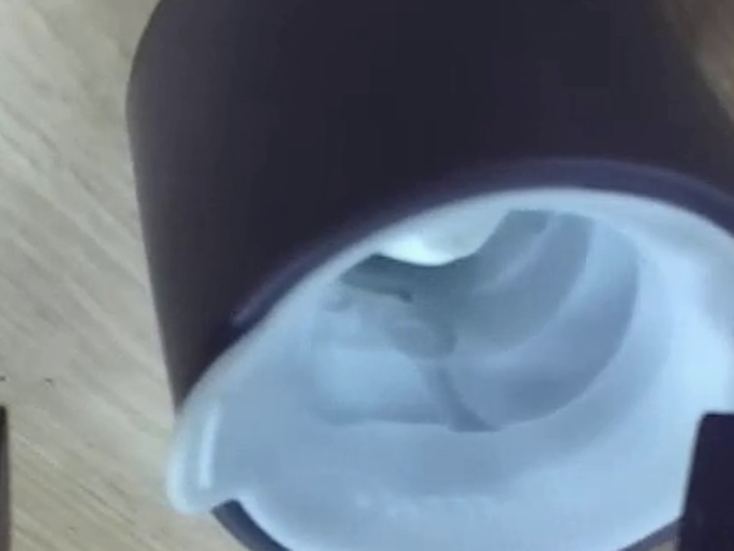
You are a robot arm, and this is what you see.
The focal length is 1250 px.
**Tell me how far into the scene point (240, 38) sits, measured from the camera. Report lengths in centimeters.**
around 18.5 cm

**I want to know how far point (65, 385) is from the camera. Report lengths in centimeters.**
around 26.8 cm

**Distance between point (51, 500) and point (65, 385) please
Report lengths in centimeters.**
around 4.1 cm

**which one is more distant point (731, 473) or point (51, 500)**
point (51, 500)

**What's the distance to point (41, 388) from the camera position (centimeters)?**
around 26.8 cm

